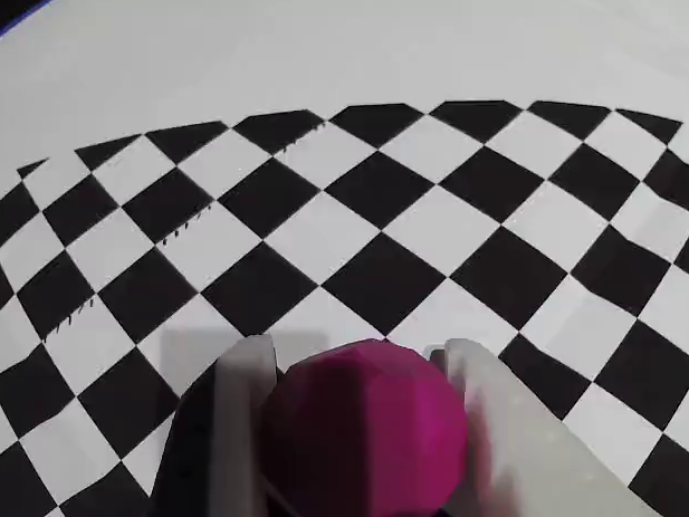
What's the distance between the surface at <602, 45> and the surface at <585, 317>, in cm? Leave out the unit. 11.3
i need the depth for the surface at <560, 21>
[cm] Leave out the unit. 19.6
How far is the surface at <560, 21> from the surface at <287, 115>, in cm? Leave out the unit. 10.6
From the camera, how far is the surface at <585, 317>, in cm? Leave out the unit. 12.5
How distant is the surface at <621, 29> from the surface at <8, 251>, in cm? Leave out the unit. 22.1
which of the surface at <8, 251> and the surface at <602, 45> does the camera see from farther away surface at <602, 45>
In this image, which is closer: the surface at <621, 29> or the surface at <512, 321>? surface at <512, 321>
